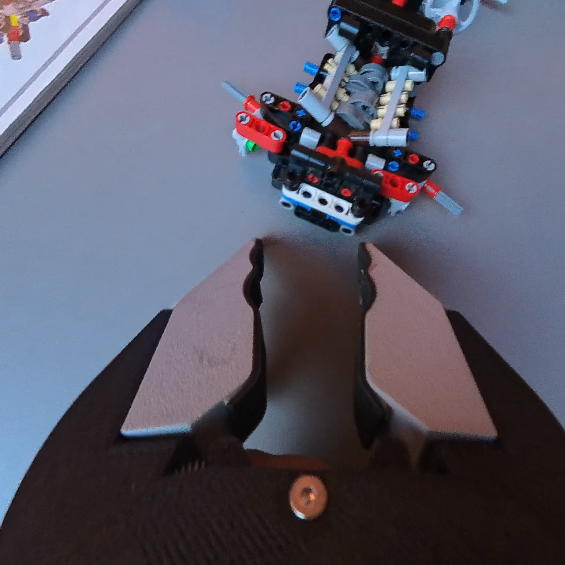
### distance from the brick-built car chassis located at (364,78) to the table located at (116,222) (meters)? Answer in a sentence.
The table located at (116,222) lies at a distance from the brick-built car chassis located at (364,78) of about 0.131 m.

### I need the actual distance from pixel (361,175) to pixel (4,392), not the on-screen one. Answer in meters. Tell me briefly.
The estimated distance from pixel (4,392) to pixel (361,175) is 0.163 m.

### Camera-to-table located at (116,222) range (meters)? Answer in a sentence.
The table located at (116,222) appears at a camera distance of 0.154 m.

### Which has the larger distance to the camera, pixel (4,392) or pixel (205,73)? Answer in a sentence.
When pixel (4,392) and pixel (205,73) are compared by camera distance, the farther is pixel (205,73).

### Find which of the brick-built car chassis located at (364,78) and pixel (557,63) lies farther from the camera. Answer in a sentence.
Of the brick-built car chassis located at (364,78) and pixel (557,63), the one sitting further away is pixel (557,63).

### Roughly how far is pixel (115,35) from pixel (172,117) in the actual scene (meters)? Tell me briefly.
The distance of pixel (115,35) from pixel (172,117) is about 0.060 m.

### quick check: pixel (115,35) or pixel (361,175) closer to cam? Answer in a sentence.
Pixel (115,35) and pixel (361,175) differ in depth, and the closer of them is pixel (361,175).

